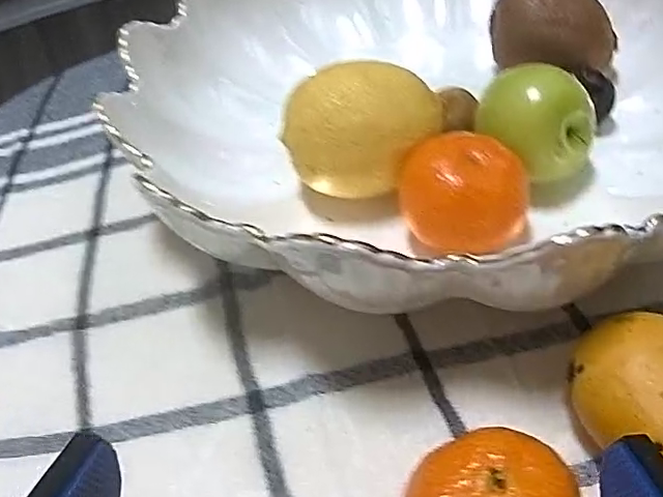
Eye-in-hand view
Would nudging the kiwi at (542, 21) rightward in the camera's view give it more room from the lemon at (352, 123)?
yes
Turn the image upside down: which of the lemon or the kiwi would now appear lower?
the kiwi
Would the kiwi get closer to the centre if the camera's view shifted left?
no
